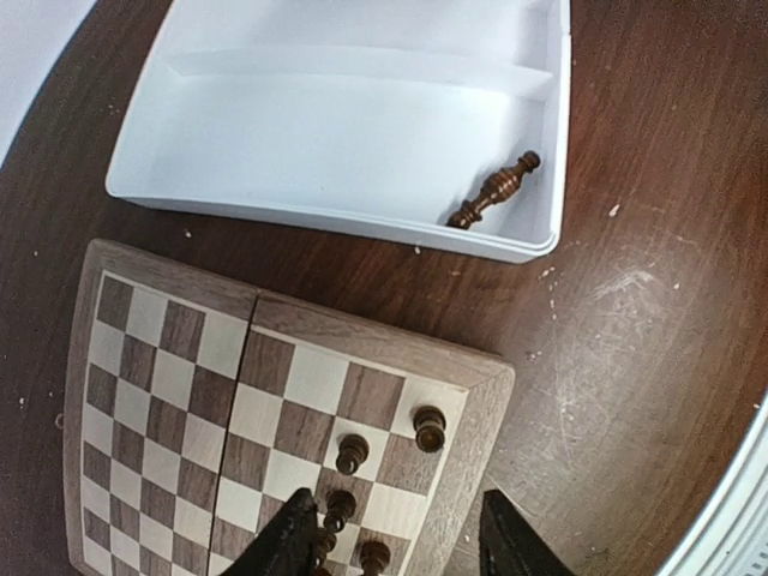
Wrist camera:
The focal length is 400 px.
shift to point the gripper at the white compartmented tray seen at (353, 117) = left by 3 cm, up by 9 cm
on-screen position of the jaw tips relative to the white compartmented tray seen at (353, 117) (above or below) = below
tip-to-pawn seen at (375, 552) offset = left by 1 cm, down by 12 cm, forward by 6 cm
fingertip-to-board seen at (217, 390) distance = 16 cm
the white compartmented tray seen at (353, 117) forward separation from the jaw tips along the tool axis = 19 cm
